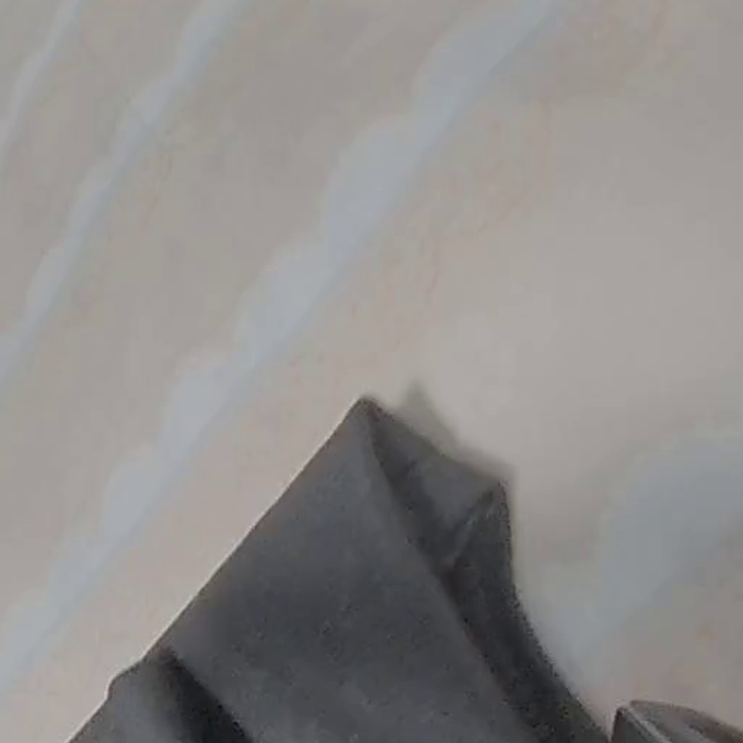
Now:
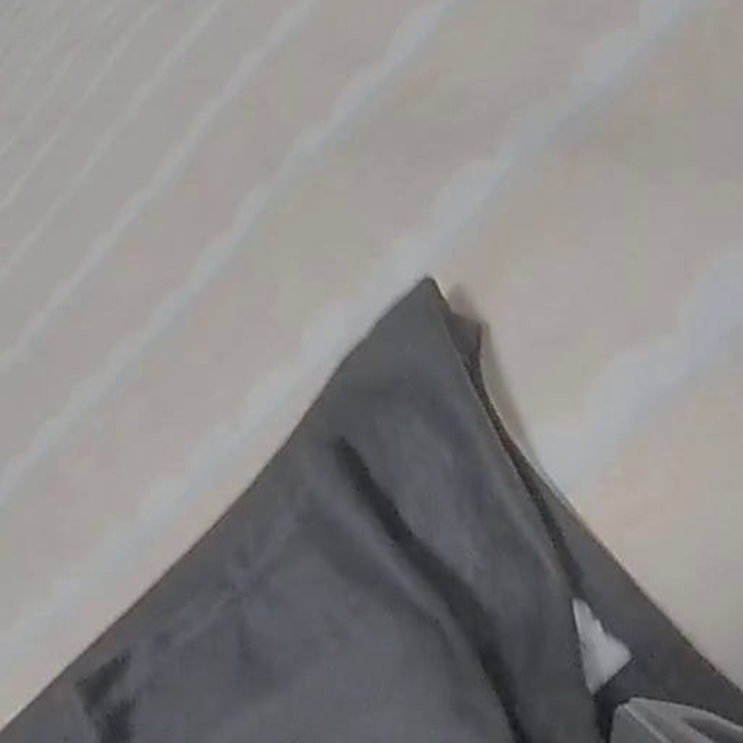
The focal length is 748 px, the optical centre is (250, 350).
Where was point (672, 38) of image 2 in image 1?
out of view
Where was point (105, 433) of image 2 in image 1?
out of view
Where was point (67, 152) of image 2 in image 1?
out of view
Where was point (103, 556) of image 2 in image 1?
out of view
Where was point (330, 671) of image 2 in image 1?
out of view
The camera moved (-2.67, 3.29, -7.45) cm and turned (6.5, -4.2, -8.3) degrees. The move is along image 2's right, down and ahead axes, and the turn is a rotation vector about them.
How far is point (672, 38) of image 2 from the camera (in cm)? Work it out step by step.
Match in image 1: out of view, so can't triangulate
Depth: about 18.0 cm
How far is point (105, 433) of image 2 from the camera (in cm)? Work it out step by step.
Match in image 1: out of view, so can't triangulate
Depth: about 29.5 cm
